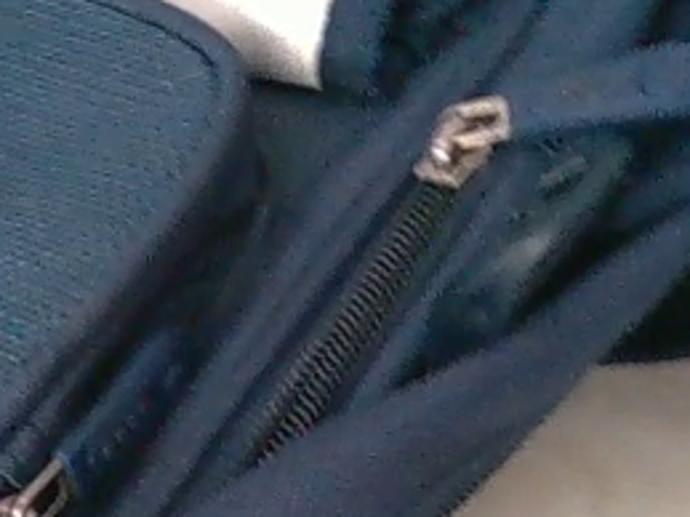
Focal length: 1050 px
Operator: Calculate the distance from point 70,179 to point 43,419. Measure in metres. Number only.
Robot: 0.040
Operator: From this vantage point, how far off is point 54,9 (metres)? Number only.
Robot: 0.182
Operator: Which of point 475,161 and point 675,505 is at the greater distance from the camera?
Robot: point 675,505
